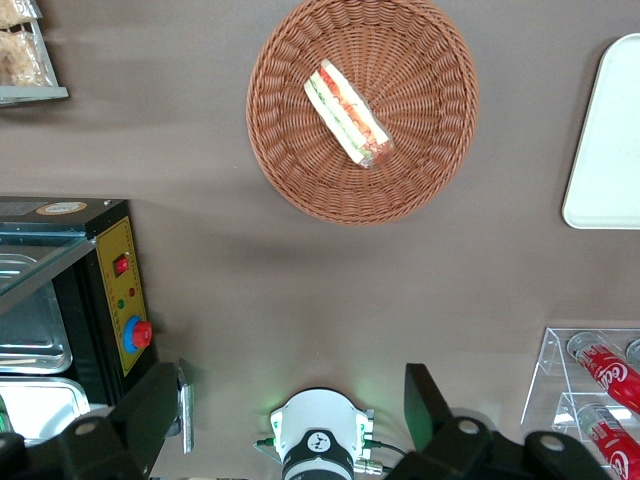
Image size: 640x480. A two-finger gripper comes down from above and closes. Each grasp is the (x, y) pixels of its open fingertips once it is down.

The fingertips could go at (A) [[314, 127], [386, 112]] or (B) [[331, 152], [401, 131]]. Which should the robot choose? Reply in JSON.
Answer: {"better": "B", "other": "slips"}

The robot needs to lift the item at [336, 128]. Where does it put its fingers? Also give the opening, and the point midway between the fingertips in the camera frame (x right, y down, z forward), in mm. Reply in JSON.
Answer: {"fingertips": [[324, 146], [377, 92]], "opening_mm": 87, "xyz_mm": [32, -148, 459]}

